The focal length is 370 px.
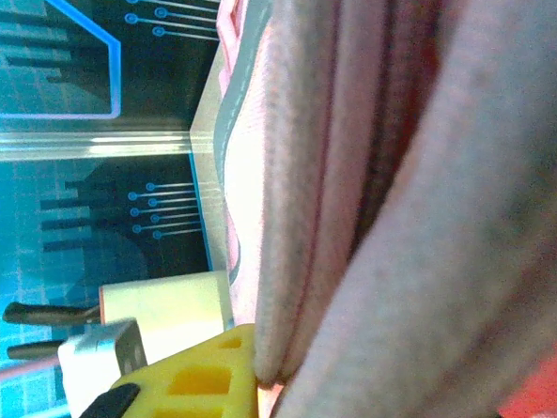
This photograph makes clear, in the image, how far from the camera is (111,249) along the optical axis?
2.463 feet

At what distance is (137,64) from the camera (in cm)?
61.1

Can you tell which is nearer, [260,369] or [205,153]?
[260,369]

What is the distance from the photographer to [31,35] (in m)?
0.51

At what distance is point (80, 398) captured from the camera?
192 millimetres

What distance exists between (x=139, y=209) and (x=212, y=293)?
0.998 ft

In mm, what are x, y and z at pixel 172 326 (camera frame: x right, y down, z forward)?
(-157, 173, 544)

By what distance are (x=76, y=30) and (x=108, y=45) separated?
0.155 feet

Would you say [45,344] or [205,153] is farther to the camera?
[205,153]

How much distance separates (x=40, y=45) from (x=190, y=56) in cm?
21.6

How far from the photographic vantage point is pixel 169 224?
0.80 meters

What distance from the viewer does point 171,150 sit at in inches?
33.24

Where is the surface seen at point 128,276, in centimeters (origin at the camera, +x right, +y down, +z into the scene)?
(-30.5, 13.7, 74.8)

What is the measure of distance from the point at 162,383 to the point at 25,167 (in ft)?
2.74

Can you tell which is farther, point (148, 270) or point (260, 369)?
point (148, 270)

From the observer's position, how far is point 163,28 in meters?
0.55

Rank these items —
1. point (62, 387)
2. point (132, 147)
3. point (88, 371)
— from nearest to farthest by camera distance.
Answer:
point (88, 371), point (62, 387), point (132, 147)

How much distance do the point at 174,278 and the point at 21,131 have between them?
442 mm

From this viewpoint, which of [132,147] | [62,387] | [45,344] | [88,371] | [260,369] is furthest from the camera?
[132,147]

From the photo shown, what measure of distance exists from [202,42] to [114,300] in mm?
422

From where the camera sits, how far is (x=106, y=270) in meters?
0.74

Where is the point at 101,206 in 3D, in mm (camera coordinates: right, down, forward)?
(-368, -6, 766)

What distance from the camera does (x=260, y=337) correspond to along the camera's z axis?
0.227 feet
